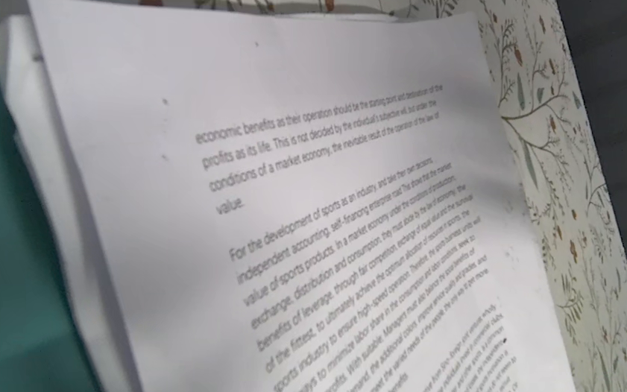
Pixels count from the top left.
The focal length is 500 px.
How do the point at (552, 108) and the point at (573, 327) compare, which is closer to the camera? The point at (573, 327)
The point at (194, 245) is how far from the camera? Approximately 0.118 m
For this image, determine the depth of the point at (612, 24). Approximately 0.589 m
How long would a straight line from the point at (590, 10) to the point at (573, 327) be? Approximately 0.422 m
